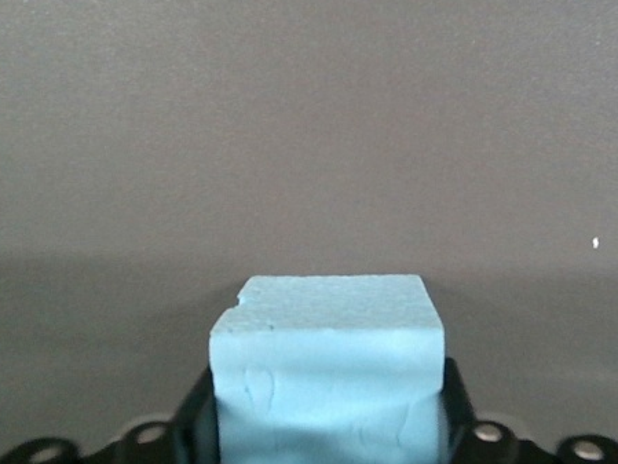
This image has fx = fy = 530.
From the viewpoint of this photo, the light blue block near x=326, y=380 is 13.2 centimetres away.
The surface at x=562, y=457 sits 10.6 centimetres from the camera.
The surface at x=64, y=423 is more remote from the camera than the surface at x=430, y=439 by 7.0 centimetres.
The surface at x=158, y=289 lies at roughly 19.3 centimetres from the camera.
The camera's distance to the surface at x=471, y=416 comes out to 12.3 centimetres.
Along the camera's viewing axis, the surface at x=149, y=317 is 19.5 centimetres out.
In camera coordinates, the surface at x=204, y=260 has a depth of 19.1 centimetres.
